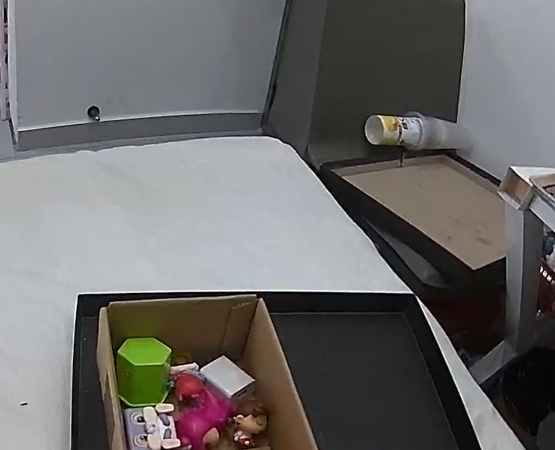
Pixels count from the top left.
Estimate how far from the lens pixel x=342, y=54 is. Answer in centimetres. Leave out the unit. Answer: 103.4
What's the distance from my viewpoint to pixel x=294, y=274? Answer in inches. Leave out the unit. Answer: 27.7
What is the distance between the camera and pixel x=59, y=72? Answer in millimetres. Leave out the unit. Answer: 1618
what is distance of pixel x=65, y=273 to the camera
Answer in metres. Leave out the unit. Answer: 0.626
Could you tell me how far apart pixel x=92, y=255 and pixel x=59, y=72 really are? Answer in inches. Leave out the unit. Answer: 46.4
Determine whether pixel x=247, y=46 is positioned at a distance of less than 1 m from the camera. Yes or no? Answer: no
